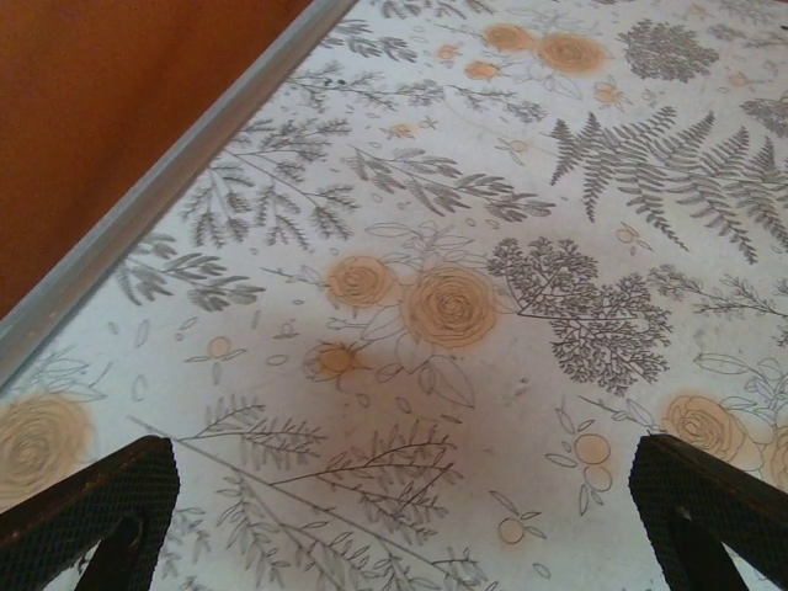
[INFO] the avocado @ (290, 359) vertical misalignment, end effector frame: No avocado in view
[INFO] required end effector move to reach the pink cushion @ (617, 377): No pink cushion in this image
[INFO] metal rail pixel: (148, 203)
